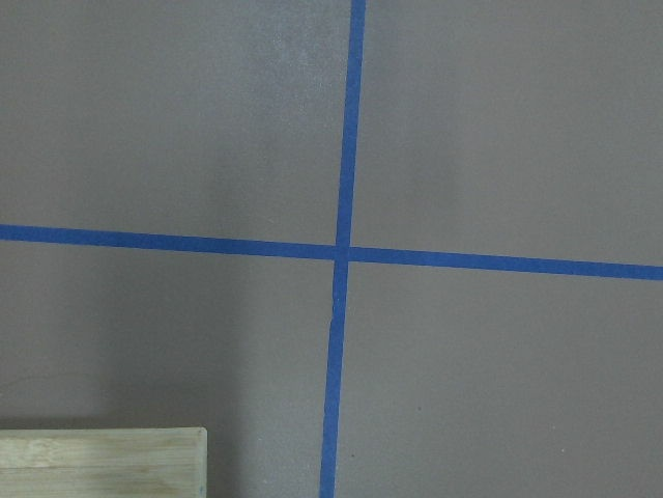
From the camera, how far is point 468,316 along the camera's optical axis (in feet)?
1.115

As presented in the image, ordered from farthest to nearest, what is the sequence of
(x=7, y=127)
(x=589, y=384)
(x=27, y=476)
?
(x=589, y=384)
(x=7, y=127)
(x=27, y=476)

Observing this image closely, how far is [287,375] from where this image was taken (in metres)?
0.328

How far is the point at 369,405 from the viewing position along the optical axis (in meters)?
0.332

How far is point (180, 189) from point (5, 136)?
0.120 metres

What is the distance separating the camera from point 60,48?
321mm

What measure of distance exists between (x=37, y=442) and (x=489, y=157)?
352 millimetres

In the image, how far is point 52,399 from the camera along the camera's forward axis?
0.315m

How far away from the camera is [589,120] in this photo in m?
0.351

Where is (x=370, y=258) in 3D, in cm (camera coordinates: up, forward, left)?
(-0.8, 33.5, -2.7)

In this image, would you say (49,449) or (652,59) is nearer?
(49,449)

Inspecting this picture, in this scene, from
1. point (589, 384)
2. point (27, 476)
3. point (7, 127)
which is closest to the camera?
point (27, 476)

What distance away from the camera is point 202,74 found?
0.328m

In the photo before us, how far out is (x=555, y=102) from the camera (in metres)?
0.349

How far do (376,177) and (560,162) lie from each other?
0.448 ft

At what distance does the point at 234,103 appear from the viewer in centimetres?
33.0

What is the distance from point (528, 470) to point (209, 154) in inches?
12.47

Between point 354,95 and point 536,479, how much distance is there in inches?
11.90

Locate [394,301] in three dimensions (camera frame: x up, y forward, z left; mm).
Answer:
(-38, 336, -44)

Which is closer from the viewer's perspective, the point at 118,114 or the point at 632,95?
the point at 118,114

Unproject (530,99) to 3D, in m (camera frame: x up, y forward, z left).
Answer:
(0.108, 0.347, -0.145)

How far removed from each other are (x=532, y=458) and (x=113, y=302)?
12.30 inches

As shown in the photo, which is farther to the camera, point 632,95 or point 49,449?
point 632,95
